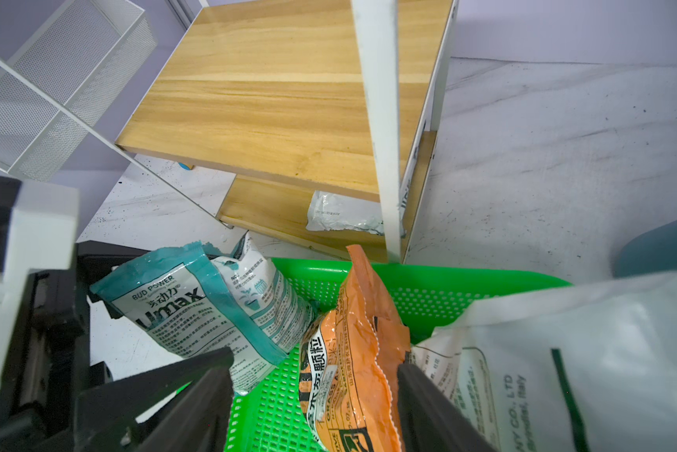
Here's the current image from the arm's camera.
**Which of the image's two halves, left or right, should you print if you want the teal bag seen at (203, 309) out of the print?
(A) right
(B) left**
A

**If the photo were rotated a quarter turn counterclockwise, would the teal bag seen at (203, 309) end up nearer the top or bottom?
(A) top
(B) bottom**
B

